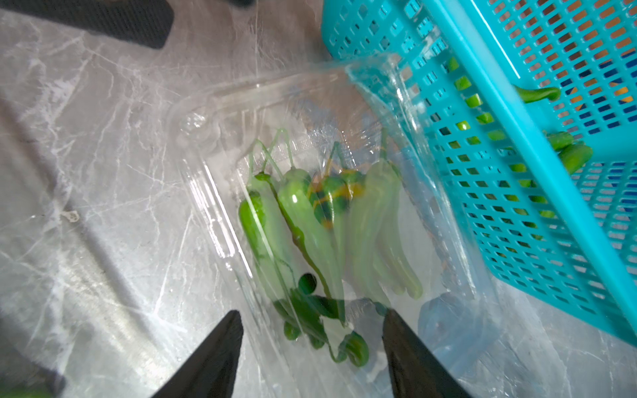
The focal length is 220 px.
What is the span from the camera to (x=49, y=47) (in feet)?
0.435

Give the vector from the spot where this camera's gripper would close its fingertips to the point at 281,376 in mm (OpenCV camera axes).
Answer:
(-21, 67, 59)

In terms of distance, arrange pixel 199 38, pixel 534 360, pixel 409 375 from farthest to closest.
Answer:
1. pixel 534 360
2. pixel 199 38
3. pixel 409 375

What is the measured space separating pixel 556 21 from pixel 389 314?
1.124 ft

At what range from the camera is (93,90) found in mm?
137

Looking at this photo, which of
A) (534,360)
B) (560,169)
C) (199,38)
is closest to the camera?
(560,169)

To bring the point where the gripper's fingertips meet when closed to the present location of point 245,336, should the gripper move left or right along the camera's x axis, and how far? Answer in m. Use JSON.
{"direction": "left", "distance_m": 0.045}

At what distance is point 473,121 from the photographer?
130mm

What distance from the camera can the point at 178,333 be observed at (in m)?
0.138

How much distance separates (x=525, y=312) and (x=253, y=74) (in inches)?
13.66

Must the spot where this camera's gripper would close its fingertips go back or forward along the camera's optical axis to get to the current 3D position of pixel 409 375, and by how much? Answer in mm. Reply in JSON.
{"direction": "back", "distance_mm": 23}

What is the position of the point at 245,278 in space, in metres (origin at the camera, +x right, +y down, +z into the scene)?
(-0.046, 0.054, 0.154)

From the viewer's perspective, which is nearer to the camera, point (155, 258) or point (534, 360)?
point (155, 258)

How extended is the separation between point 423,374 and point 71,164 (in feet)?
0.640

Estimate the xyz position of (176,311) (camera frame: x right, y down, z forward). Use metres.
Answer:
(-0.084, 0.068, 0.139)

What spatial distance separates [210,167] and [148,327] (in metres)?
0.098

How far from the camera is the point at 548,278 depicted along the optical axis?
171mm

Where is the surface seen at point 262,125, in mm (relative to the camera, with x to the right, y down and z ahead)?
(-37, -49, 168)

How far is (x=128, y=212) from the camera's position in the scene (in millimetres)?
137

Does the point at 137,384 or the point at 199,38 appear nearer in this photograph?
the point at 137,384

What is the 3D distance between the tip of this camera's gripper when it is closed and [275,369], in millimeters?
89

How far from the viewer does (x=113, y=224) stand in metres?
0.134

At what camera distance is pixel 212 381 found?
0.070 meters

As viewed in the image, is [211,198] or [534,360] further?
[534,360]

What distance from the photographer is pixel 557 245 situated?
0.143m

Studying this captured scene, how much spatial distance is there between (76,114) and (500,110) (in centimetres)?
22.8

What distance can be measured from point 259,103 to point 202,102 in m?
0.039
